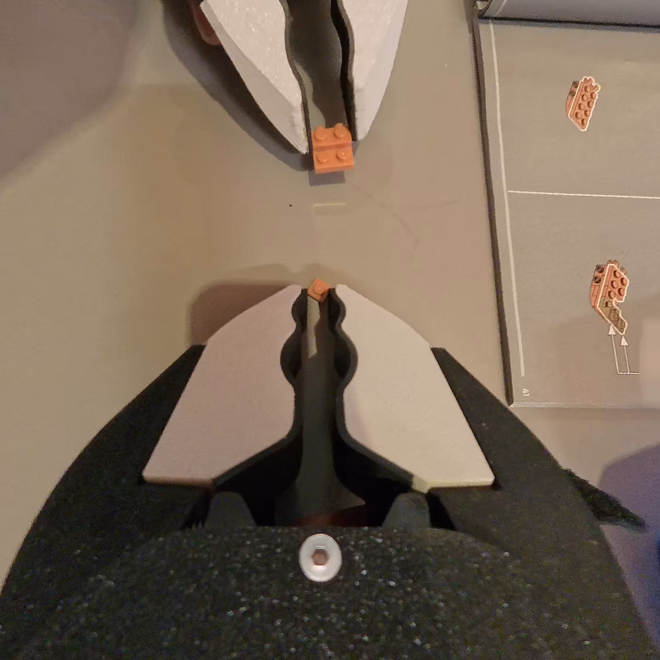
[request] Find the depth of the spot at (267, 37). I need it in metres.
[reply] 0.112
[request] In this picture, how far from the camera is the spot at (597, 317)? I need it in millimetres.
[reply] 154
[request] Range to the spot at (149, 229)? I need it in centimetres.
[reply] 14.6
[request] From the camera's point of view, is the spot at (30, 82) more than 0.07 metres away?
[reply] Yes.
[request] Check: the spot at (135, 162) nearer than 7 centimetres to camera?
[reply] No.
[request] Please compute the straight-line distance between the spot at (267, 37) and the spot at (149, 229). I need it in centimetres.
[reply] 8.5
